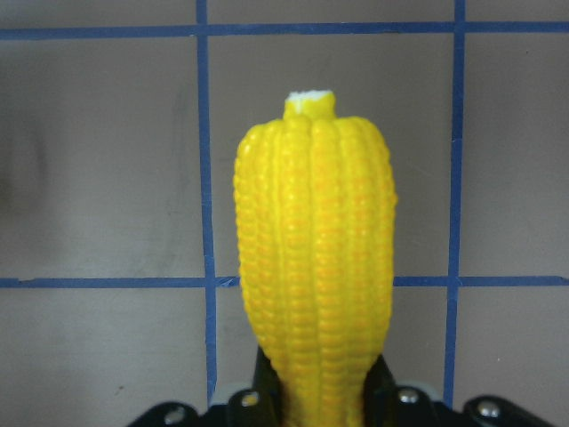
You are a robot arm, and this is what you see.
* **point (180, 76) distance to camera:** 15 in
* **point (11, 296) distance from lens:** 16 in
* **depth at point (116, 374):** 16 in
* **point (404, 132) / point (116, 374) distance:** 15 in
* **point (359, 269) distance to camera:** 5 in
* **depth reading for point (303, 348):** 5 in
